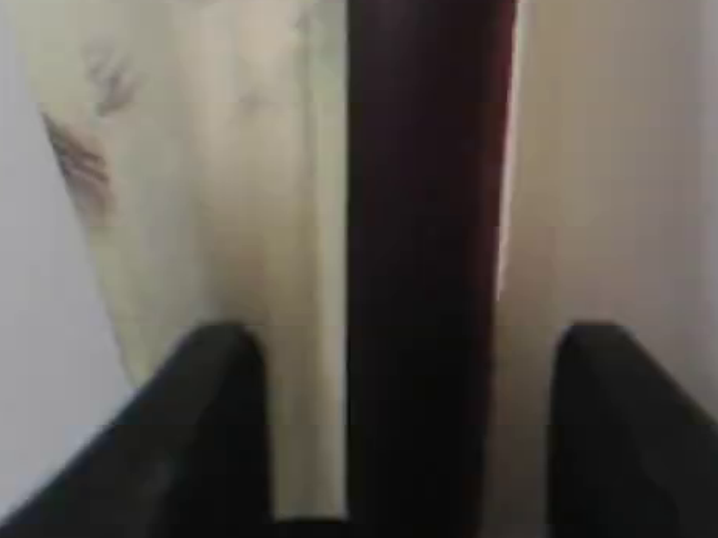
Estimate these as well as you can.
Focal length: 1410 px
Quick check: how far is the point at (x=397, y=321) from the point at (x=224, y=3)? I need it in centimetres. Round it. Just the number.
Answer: 4
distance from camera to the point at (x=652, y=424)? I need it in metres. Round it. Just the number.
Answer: 0.10
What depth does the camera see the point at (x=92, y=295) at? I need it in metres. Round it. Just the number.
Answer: 0.19
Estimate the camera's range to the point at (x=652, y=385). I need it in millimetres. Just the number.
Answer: 103
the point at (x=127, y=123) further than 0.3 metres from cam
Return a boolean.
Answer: False
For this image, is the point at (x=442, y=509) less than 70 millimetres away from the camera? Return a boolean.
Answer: False
